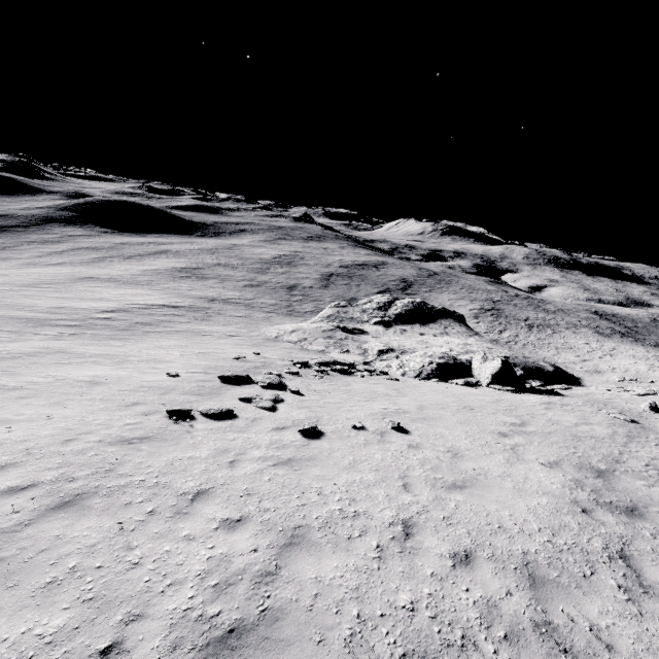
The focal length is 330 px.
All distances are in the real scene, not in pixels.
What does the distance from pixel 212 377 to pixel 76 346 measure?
889 cm

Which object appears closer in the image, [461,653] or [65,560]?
[461,653]

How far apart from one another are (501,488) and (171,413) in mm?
9473

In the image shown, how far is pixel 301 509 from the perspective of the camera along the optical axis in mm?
6516

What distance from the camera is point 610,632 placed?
15.8ft

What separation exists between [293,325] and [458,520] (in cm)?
2811

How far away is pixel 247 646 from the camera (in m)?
4.02

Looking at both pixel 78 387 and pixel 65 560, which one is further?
pixel 78 387

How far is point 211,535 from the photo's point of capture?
5.60 m

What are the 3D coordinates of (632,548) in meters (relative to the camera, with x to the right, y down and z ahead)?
(6.01, 4.33, 6.53)

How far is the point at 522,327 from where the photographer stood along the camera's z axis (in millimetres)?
56062

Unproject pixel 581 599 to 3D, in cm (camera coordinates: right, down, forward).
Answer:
(404, 433, 528)

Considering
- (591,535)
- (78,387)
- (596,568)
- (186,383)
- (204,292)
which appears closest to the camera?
(596,568)

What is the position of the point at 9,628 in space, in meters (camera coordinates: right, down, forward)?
(-3.77, 3.52, 3.88)

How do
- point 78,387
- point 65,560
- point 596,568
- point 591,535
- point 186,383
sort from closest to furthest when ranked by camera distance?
point 65,560
point 596,568
point 591,535
point 78,387
point 186,383

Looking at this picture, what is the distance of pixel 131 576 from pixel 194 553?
2.81ft

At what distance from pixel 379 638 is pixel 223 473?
14.5 ft

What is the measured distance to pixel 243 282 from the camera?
61188mm

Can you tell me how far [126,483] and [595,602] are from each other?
858cm

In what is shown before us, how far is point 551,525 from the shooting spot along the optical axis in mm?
6906

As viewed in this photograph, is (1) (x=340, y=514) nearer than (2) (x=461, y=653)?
No

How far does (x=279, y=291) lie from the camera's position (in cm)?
5834

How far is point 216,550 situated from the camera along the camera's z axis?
5.32 m
